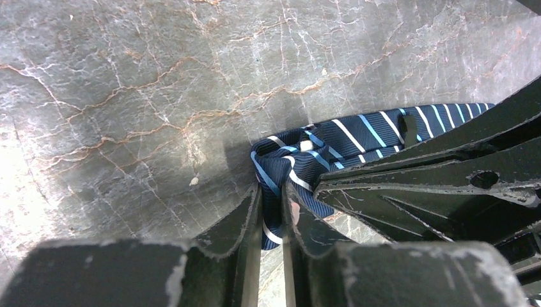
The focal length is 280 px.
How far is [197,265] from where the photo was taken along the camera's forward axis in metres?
0.039

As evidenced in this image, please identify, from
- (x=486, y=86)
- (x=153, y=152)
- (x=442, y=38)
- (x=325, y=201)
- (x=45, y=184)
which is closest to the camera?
(x=45, y=184)

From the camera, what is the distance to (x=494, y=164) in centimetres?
10.7

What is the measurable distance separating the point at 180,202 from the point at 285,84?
0.087 metres

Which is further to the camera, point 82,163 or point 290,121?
point 290,121

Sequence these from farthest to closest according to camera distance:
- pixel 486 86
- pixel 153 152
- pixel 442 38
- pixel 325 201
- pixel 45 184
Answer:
1. pixel 486 86
2. pixel 442 38
3. pixel 325 201
4. pixel 153 152
5. pixel 45 184

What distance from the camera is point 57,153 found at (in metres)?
0.106

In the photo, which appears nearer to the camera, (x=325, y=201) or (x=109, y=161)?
(x=109, y=161)

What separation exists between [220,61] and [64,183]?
0.280 ft

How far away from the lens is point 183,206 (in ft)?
0.443

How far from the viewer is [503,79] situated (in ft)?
1.170

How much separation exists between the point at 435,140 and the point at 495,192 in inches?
1.47

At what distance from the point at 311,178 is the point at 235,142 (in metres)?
0.049

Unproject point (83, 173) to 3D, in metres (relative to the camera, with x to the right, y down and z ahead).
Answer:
(-0.075, 0.008, 0.111)

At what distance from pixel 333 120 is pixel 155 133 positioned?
0.361 feet

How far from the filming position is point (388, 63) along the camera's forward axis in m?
0.215

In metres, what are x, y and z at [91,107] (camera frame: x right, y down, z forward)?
(-0.071, -0.018, 0.111)

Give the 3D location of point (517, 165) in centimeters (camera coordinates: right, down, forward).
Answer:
(9.3, 0.5, 10.1)

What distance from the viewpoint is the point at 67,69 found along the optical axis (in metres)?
0.105

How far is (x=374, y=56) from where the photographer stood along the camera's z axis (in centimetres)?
20.4

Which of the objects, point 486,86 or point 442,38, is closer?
point 442,38

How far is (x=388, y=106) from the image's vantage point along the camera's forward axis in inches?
8.67

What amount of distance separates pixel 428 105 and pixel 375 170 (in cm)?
14.7
